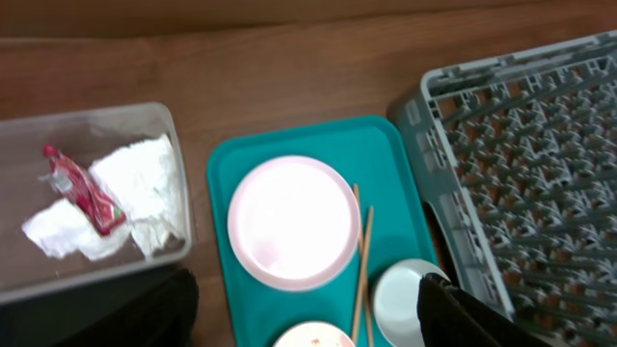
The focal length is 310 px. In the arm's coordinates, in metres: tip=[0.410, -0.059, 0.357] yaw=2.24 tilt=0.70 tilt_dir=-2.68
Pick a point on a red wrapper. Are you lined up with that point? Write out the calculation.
Red wrapper: pixel (71, 181)
Spot straight below the gripper: (264, 253)
Gap right in the picture ~ -0.249 m
Gap up in the picture ~ 0.088 m
Picture right, in the arm's axes = (cos(yaw), sin(yaw)) = (cos(2.24), sin(2.24)) = (-0.620, 0.784)
Picture up, in the arm's axes = (-sin(yaw), cos(yaw)) = (-0.784, -0.620)
Move = gap right * picture right + gap up * picture up = -0.249 * (-0.620, 0.784) + 0.088 * (-0.784, -0.620) = (0.085, -0.250) m
Goal = tip + move = (0.410, -0.059) + (0.085, -0.250) = (0.495, -0.309) m
Length of the move = sqrt(0.085**2 + (-0.250)**2) = 0.264 m
Lined up (within 0.02 m)? 0.264 >= 0.02, so no
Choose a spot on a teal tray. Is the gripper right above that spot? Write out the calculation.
Teal tray: pixel (357, 144)
Spot straight below the gripper: (264, 253)
Gap right in the picture ~ 0.140 m
Gap up in the picture ~ 0.169 m
Picture right, in the arm's axes = (cos(yaw), sin(yaw)) = (cos(2.24), sin(2.24)) = (-0.620, 0.784)
Picture up, in the arm's axes = (-sin(yaw), cos(yaw)) = (-0.784, -0.620)
Move = gap right * picture right + gap up * picture up = 0.140 * (-0.620, 0.784) + 0.169 * (-0.784, -0.620) = (-0.219, 0.005) m
Goal = tip + move = (0.410, -0.059) + (-0.219, 0.005) = (0.191, -0.054) m
Length of the move = sqrt((-0.219)**2 + 0.005**2) = 0.219 m
Lined up (within 0.02 m)? 0.219 >= 0.02, so no
